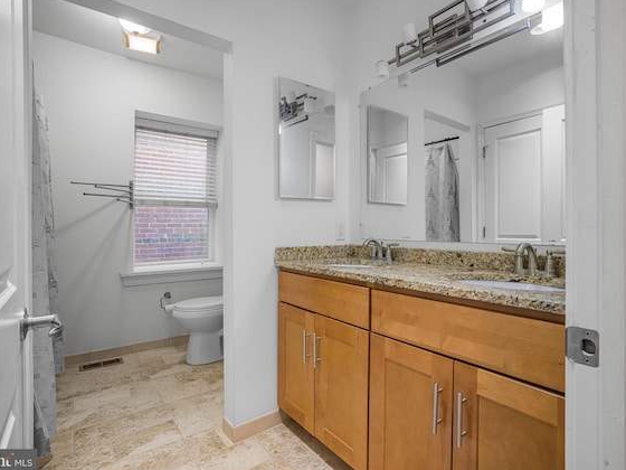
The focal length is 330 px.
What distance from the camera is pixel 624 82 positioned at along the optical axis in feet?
1.61

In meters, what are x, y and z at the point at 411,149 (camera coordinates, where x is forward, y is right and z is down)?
(1.94, 0.59, -0.51)

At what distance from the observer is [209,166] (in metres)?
3.40

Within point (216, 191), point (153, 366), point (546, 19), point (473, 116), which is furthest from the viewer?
point (216, 191)

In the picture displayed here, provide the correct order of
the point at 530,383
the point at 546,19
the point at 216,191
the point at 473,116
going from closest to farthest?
1. the point at 530,383
2. the point at 546,19
3. the point at 473,116
4. the point at 216,191

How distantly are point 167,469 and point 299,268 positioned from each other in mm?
1092

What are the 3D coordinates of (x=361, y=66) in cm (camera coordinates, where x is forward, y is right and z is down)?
(216, 32, -112)

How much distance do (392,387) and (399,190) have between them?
1188 millimetres

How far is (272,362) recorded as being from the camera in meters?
1.86

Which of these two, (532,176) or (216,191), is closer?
(532,176)

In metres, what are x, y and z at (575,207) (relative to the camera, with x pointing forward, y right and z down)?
(0.54, 0.44, -0.05)

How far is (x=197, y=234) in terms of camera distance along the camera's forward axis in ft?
11.0

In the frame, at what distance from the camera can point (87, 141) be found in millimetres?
2676

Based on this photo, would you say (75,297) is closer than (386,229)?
No

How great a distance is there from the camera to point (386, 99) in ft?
6.71

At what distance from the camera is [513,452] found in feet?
2.86

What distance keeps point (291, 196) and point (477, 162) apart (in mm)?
1010

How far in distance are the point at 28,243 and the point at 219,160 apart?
2.66 metres

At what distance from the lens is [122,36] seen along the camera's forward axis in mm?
2500

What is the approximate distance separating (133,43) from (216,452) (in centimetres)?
279

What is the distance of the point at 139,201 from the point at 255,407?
2.13 meters

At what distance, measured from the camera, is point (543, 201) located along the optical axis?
4.55 ft
